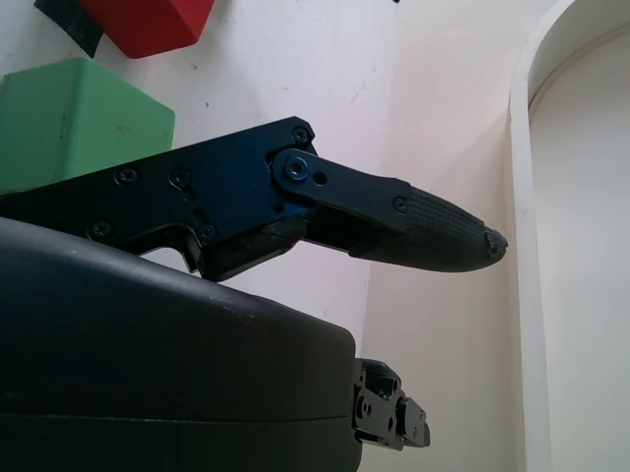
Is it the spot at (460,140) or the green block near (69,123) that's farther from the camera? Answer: spot at (460,140)
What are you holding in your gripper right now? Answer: Nothing
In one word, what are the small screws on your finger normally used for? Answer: Fastening
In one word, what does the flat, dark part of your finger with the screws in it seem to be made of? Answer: Metal
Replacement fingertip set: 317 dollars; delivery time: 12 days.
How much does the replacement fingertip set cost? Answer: The replacement fingertip set costs 317 dollars.
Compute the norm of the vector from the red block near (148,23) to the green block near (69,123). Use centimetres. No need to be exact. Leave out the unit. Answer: 8
